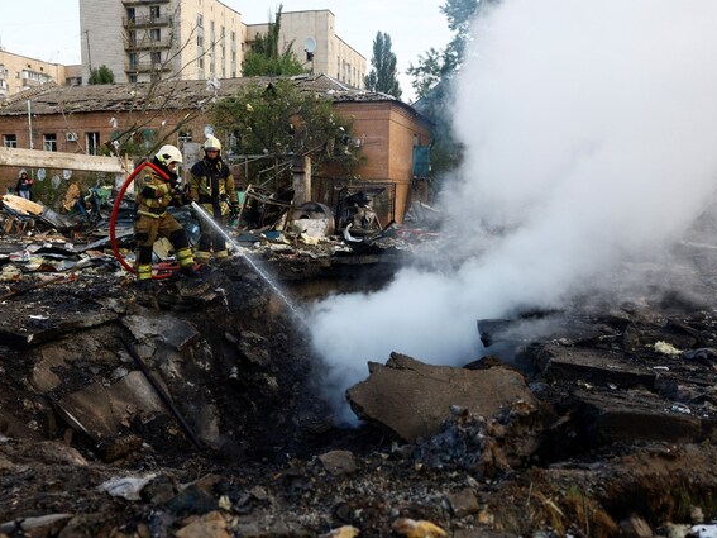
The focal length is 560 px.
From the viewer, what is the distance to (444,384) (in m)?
4.23

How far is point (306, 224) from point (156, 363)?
25.0 feet

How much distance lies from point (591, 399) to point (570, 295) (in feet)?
9.49

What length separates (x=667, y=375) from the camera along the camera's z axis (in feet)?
14.7

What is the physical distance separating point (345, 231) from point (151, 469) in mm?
9213

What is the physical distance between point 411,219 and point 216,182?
10.6 m

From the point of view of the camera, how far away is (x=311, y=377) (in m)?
6.21

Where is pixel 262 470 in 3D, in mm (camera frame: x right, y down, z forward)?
(-652, 1361, 3773)

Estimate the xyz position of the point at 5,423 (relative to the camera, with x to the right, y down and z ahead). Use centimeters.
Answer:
(-250, 109, 393)

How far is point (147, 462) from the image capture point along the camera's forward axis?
4.11 metres

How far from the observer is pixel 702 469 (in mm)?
3140

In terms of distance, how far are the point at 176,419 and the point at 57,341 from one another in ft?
4.09

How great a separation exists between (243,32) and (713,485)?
58.7m

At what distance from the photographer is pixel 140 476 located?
3161 millimetres

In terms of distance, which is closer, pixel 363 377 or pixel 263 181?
pixel 363 377

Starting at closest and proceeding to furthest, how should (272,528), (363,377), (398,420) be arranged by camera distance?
(272,528) < (398,420) < (363,377)

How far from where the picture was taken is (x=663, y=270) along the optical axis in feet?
25.0

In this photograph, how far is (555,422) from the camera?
12.0ft

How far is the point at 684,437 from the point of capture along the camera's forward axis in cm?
348

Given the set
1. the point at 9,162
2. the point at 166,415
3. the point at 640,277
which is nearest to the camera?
the point at 166,415

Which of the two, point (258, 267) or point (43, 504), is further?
point (258, 267)

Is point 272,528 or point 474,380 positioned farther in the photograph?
point 474,380

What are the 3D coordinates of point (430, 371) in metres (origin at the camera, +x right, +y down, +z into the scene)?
(0.57, 0.81, 4.43)
